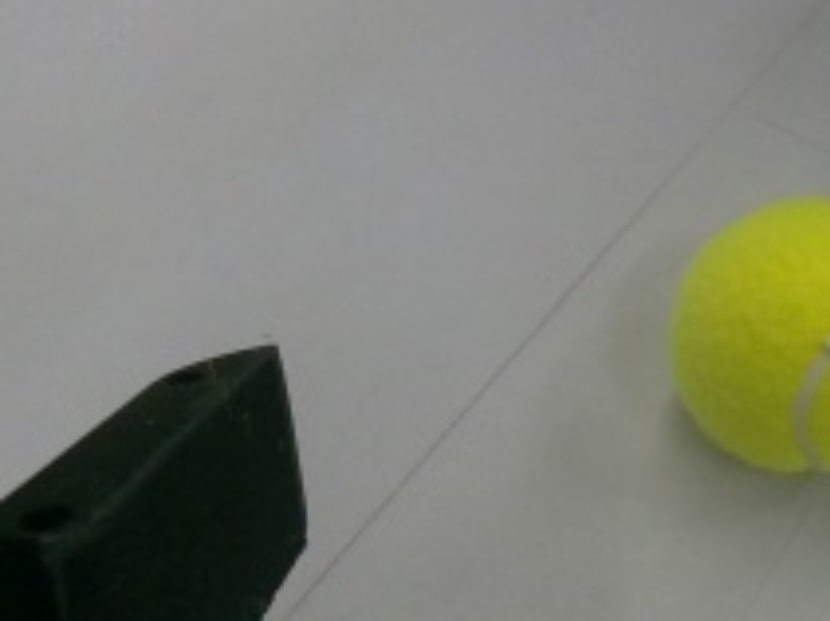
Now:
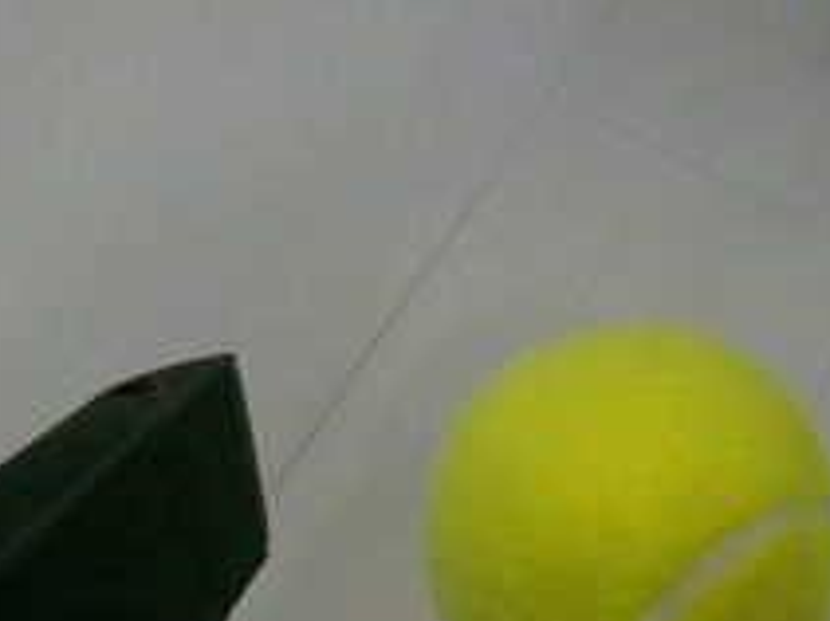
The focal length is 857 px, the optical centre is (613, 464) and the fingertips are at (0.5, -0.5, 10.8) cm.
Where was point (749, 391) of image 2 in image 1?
out of view
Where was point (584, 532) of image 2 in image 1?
[797, 280]
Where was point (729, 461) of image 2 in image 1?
out of view
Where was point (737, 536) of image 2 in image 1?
out of view
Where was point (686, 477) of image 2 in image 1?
out of view
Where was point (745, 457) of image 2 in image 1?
out of view
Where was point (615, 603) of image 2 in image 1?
[814, 326]
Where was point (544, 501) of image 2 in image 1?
[773, 266]
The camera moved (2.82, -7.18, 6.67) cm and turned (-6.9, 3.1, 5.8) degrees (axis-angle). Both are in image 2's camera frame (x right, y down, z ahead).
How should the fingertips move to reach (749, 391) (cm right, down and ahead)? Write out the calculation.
Match in image 1: out of view, so can't triangulate
Depth by eye ~ 12.2 cm
Right of the camera = (x - centre x) * depth / focal length = (749 - 613) * 12.2 / 857 = 1.9 cm
Down from the camera = (y - centre y) * depth / focal length = (391 - 464) * 12.2 / 857 = -1.0 cm
Offset = (right, down, depth) - fingertips = (1.9, -1.0, 12.2) - (0.5, -0.5, 10.8) = (1.4, -0.5, 1.4) cm
Between the fingers? no
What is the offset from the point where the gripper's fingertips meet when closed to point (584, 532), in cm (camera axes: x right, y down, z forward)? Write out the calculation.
Match in image 1: (797, 280)
Lens distortion: small
Without the rotation = (797, 280) rotated by (6.9, -3.1, -5.8) degrees = (729, 155)
Parallax in y = 155 - 532 = -377 px
Pixels from centre = 155 - 464 = -309 px
Depth = (focal length * move down - pixels from centre * move ahead) / parallax = (857 * (-7.18) - (-309) * 6.67) / (-377) = (-6153.26 - (-2061.03)) / (-377) = -4092.23 / (-377) = 10.9 cm
Right of the camera = (x - centre x) * depth / focal length = (584 - 613) * 10.9 / 857 = -0.4 cm
Down from the camera = (y - centre y) * depth / focal length = (532 - 464) * 10.9 / 857 = 0.9 cm
Offset = (right, down, depth) - fingertips = (-0.4, 0.9, 10.9) - (0.5, -0.5, 10.8) = (-0.9, 1.4, 0.1) cm
Between the fingers? maybe
